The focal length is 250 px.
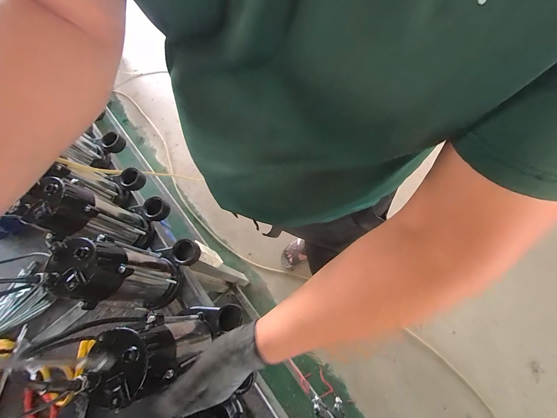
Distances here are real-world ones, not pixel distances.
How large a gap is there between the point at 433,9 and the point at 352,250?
217 millimetres

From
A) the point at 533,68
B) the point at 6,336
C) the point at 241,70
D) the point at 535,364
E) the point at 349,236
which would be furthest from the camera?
the point at 535,364

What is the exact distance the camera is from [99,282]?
14.53 inches

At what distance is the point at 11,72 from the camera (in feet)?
0.717

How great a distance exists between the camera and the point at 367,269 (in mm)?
254

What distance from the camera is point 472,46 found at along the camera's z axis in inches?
5.16

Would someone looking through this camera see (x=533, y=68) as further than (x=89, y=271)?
No

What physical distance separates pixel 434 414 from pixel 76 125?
149.0cm

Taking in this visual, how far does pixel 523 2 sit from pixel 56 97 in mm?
345

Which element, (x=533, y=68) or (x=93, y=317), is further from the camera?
(x=93, y=317)

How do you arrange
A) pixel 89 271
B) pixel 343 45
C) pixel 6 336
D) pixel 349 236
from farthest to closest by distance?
pixel 6 336
pixel 349 236
pixel 89 271
pixel 343 45

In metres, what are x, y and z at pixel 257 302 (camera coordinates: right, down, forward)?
(-0.106, 0.480, 1.295)

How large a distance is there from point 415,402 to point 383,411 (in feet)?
0.465

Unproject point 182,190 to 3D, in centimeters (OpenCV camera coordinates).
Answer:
(-61.3, -11.5, 160.4)

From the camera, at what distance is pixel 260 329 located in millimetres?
320

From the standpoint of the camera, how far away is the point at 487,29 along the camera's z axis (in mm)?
124

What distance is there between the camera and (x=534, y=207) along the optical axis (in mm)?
176

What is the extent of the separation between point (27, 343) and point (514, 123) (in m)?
0.901

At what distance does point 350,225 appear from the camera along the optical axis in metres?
0.501

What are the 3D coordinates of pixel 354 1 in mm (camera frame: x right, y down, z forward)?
(44, -119, 145)

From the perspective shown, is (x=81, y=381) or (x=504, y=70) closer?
(x=504, y=70)

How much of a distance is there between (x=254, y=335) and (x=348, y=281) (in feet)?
0.471

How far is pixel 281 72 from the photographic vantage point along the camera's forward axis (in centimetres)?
20.4
